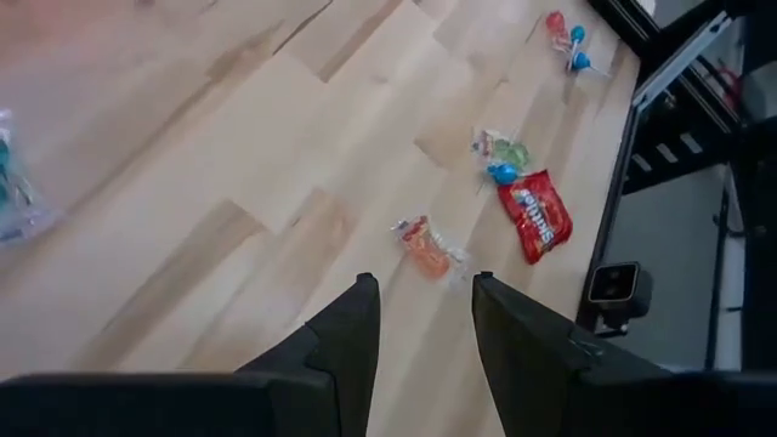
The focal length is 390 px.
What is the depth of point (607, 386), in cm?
5.0
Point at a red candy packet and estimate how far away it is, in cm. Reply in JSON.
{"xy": [529, 198], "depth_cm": 38.1}
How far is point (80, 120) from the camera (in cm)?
23.4
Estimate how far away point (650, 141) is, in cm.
68.4
